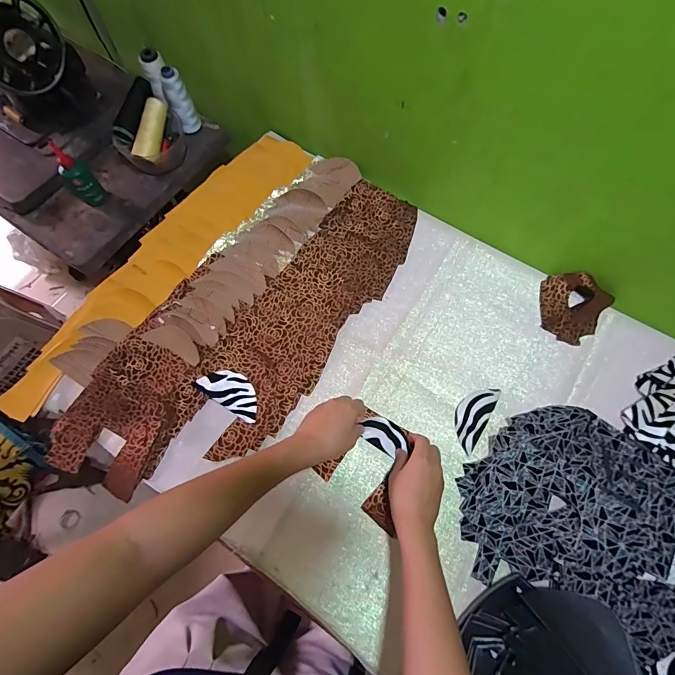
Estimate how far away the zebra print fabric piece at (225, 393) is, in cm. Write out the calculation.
Opposite edges: (195, 379), (256, 419)
Physical size ≈ 10.6 cm
Size in the image = sqrt((256 - 195)^2 + (419 - 379)^2) = 73 px
Focal length ≈ 380 px
Distance from the camera = focal length * physical size / size in the image = 380 * 10.6 / 73 = 55.2 cm
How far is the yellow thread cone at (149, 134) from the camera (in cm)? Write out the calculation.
Opposite edges: (161, 100), (144, 160)
Physical size ≈ 11.1 cm
Size in the image = sqrt((161 - 144)^2 + (160 - 100)^2) = 62 px
Distance from the camera = focal length * physical size / size in the image = 380 * 11.1 / 62 = 68.0 cm
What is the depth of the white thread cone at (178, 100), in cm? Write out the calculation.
Opposite edges: (163, 66), (195, 133)
Physical size ≈ 13.8 cm
Size in the image = sqrt((195 - 163)^2 + (133 - 66)^2) = 74 px
Distance from the camera = focal length * physical size / size in the image = 380 * 13.8 / 74 = 70.9 cm
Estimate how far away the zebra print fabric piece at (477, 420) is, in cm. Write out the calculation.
Opposite edges: (497, 389), (465, 454)
Physical size ≈ 10.4 cm
Size in the image = sqrt((497 - 465)^2 + (454 - 389)^2) = 72 px
Distance from the camera = focal length * physical size / size in the image = 380 * 10.4 / 72 = 54.9 cm
